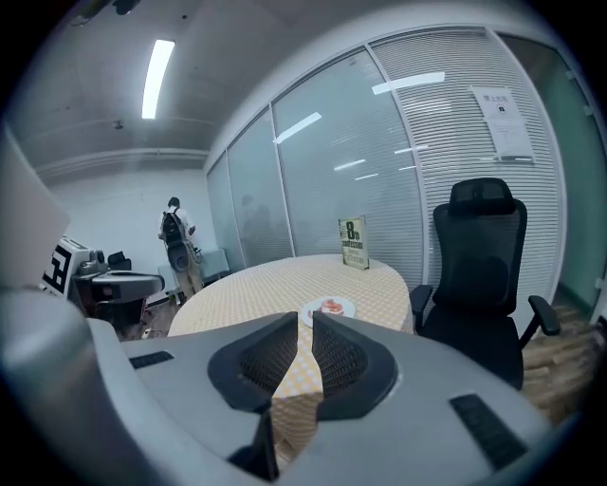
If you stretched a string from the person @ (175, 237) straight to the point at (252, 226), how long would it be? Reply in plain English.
Somewhere around 1.14 m.

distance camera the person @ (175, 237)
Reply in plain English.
I'd estimate 1.60 m.

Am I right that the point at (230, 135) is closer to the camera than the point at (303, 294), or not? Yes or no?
No.

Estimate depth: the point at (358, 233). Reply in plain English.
Roughly 0.63 m.

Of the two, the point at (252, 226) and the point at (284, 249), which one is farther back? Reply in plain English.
The point at (252, 226) is more distant.

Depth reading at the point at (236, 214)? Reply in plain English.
Roughly 1.95 m.

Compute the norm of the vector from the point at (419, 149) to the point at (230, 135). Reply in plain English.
2.28 m or so.

